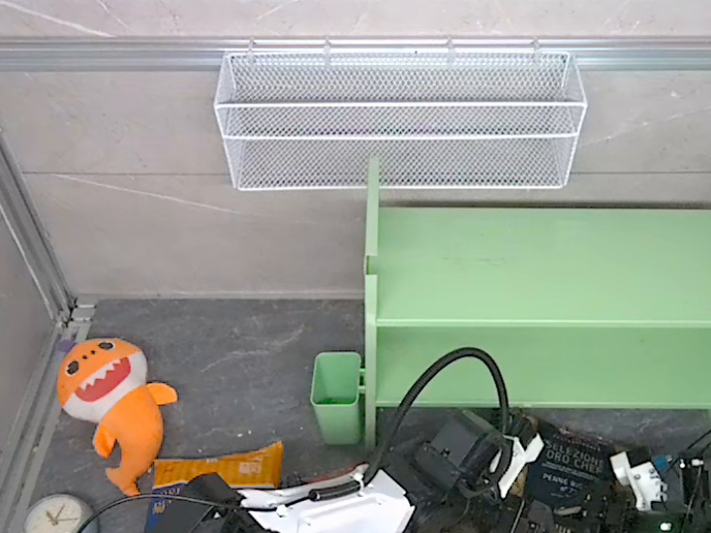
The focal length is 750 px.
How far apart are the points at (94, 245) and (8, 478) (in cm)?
37.7
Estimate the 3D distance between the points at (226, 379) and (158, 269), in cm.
23.8
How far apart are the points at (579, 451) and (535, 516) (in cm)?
16.7
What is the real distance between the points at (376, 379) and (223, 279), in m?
0.443
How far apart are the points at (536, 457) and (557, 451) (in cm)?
10.9
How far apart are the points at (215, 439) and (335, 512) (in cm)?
51.0
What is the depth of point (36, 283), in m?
1.202
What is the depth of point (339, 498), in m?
0.611
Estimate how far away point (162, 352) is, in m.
1.163
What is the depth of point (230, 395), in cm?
110.6
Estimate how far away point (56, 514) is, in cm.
93.8
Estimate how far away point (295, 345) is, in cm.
117.6
